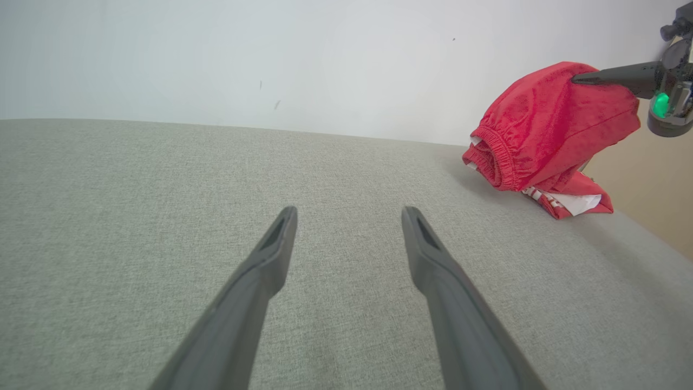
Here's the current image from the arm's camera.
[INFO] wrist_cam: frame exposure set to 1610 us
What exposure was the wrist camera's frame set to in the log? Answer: 1610 us
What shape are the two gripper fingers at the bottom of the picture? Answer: Long and tapered
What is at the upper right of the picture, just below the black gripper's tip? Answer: It is a piece of red cloth, apparently a garment with a gathered elastic edge.
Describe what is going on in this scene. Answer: A black robot gripper with a green light is holding up a piece of red fabric on the right, with part of the fabric resting on a grey surface. A pale wall is behind the surface, and two grey gripper fingers reach in from the bottom of the view. The rest of the surface is empty.
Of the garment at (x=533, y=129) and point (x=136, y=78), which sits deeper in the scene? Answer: point (x=136, y=78)
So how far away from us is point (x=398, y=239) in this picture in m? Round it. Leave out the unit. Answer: 0.26
